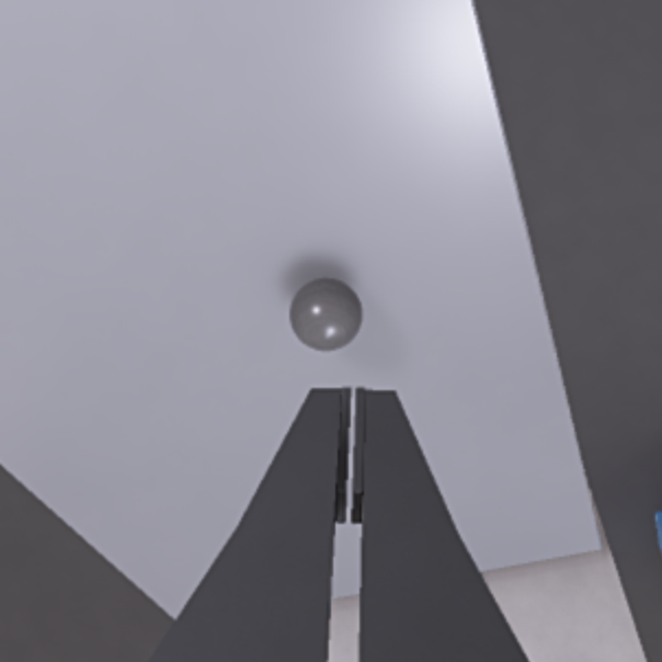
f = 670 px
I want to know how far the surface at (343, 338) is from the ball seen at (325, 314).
Approx. 0.024 metres.
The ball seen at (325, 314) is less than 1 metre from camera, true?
Yes.
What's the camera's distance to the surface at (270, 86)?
Approx. 0.427 metres.
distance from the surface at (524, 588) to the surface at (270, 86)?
Approx. 0.680 metres.
